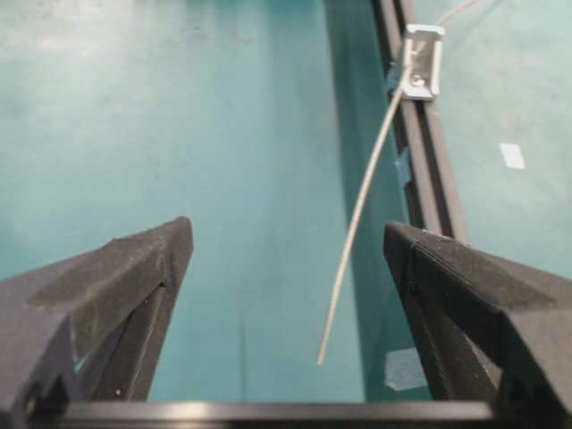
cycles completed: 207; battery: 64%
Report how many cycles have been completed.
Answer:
207 cycles have been completed.
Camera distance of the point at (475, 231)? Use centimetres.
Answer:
The point at (475, 231) sits 31 cm from the camera.
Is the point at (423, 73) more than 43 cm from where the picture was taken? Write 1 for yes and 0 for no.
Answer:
0
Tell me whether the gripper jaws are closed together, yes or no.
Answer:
No, they are apart.
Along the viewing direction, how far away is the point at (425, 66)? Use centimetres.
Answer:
The range from the camera to the point at (425, 66) is 31 cm.
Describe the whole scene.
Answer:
A teal surface fills most of the view, with two dark gripper jaws reaching in from the bottom corners. A thin pale cable or rod passes through a small white fitting on a dark metal strip and ends between the jaws. A couple of small pale patches lie on or near the strip's right and lower sides.
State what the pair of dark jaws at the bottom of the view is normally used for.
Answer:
They are normally used for gripping and holding objects.
